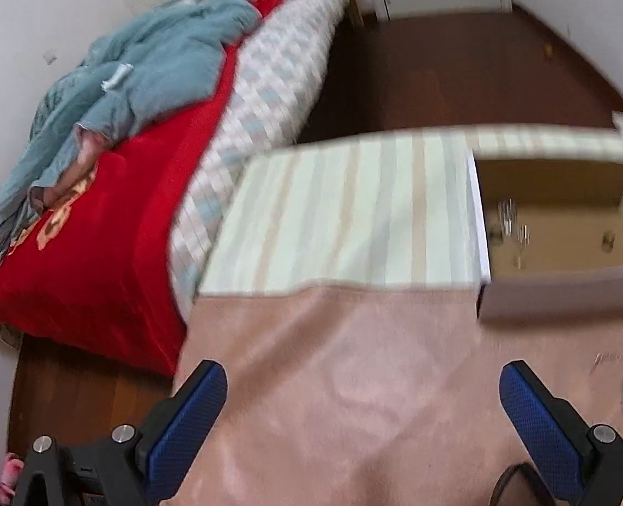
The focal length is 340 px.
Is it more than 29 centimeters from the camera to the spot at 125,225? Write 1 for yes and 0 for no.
1
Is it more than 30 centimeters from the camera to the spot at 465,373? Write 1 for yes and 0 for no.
0
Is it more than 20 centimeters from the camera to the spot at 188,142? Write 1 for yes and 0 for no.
1
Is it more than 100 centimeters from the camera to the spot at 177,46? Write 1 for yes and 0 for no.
0
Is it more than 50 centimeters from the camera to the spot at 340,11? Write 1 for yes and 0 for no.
1
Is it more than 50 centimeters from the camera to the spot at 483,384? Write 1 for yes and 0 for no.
0
